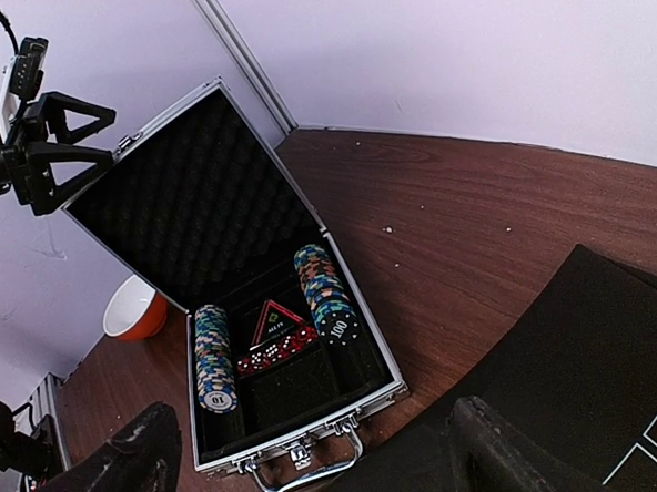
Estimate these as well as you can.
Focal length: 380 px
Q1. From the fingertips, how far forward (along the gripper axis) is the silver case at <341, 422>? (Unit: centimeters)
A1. 12.1 centimeters.

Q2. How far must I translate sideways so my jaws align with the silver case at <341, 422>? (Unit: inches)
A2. 1.0 inches right.

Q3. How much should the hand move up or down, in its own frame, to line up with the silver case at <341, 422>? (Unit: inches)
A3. 6.4 inches down.

